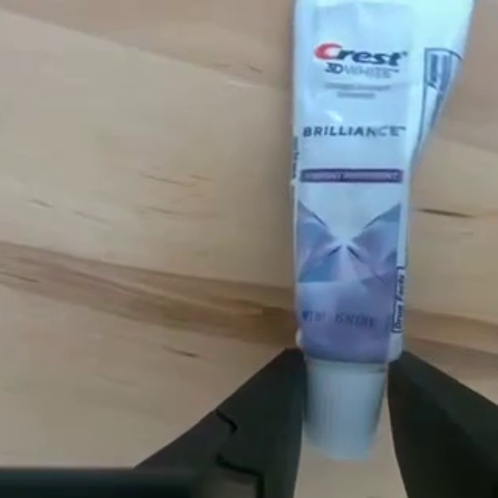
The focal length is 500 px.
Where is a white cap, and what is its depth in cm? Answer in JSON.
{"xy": [345, 396], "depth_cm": 10.4}
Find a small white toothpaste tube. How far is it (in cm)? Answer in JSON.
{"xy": [379, 47], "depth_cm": 9.6}
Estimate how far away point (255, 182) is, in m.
0.11
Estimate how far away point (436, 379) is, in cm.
8.8
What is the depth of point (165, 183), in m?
0.11
